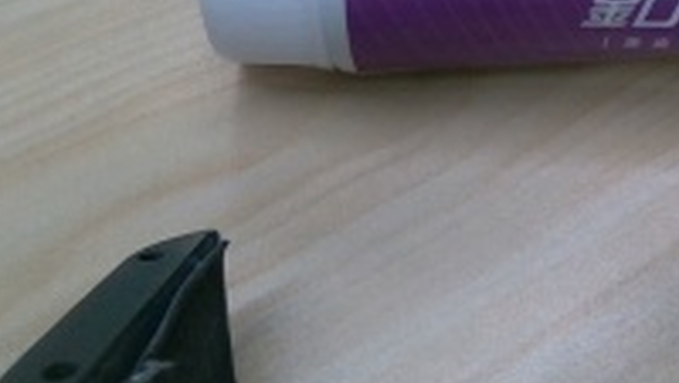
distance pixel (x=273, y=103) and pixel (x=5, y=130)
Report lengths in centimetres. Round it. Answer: 5 cm
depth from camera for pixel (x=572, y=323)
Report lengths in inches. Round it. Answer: 4 in
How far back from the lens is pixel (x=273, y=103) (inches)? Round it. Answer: 5 in
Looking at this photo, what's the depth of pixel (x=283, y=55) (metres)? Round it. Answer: 0.13 m
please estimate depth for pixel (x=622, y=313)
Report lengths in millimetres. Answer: 110 mm
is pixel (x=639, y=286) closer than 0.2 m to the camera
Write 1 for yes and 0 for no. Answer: 1
